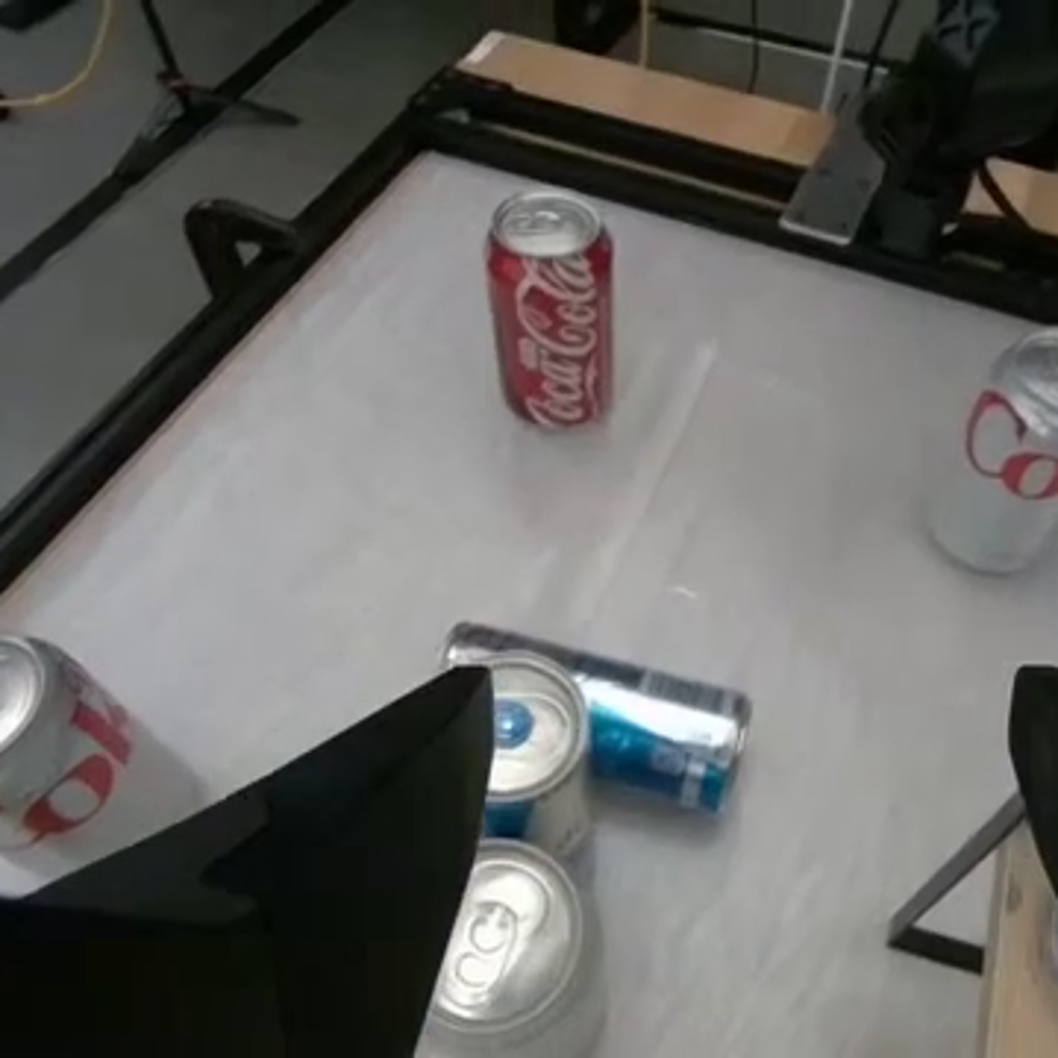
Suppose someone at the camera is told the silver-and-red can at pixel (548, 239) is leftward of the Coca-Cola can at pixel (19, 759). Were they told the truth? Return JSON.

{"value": "no"}

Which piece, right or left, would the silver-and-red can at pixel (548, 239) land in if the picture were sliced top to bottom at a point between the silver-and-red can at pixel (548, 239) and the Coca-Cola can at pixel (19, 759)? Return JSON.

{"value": "right"}

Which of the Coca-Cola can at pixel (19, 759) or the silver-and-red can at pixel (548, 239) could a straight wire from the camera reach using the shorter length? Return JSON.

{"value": "the Coca-Cola can"}

